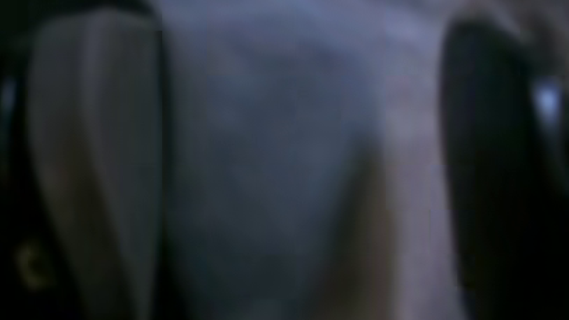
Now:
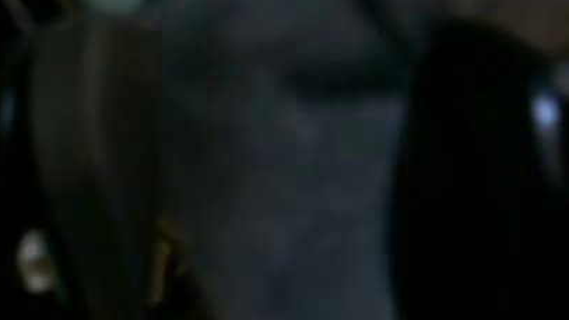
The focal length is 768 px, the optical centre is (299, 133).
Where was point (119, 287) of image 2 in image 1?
on the gripper
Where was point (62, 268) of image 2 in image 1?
on the gripper
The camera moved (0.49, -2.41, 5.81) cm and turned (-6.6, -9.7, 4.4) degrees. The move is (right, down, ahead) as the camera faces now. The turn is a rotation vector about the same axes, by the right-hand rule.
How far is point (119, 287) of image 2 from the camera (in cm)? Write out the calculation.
In image 1: it moves with the camera, so can't triangulate
Depth by eye: about 9.3 cm
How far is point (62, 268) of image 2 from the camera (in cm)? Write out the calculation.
In image 1: it moves with the camera, so can't triangulate
Depth by eye: about 9.1 cm
